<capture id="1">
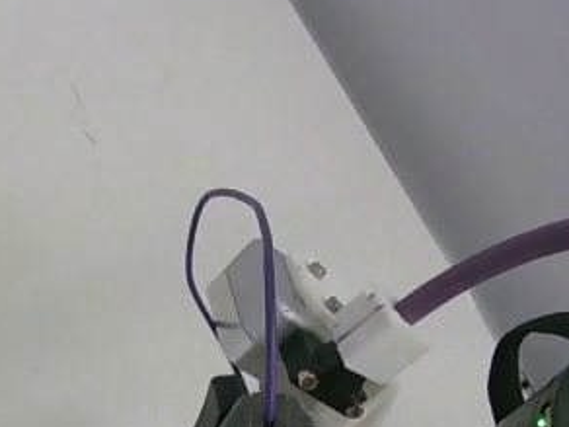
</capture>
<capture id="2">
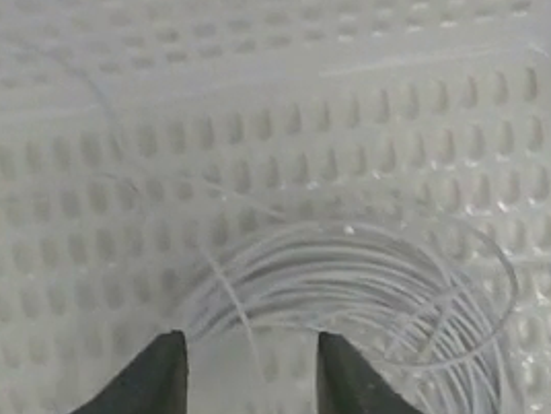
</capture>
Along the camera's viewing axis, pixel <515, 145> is 26 cm out.
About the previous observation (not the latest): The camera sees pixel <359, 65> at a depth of 87 cm.
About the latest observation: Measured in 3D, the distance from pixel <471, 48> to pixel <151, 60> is 10 cm.
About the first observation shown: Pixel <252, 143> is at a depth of 72 cm.
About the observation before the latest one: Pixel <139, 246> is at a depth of 60 cm.
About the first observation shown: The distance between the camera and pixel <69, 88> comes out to 64 cm.
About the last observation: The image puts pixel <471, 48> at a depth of 26 cm.
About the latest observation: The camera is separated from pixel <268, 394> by 26 cm.
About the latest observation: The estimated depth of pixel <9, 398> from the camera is 27 cm.
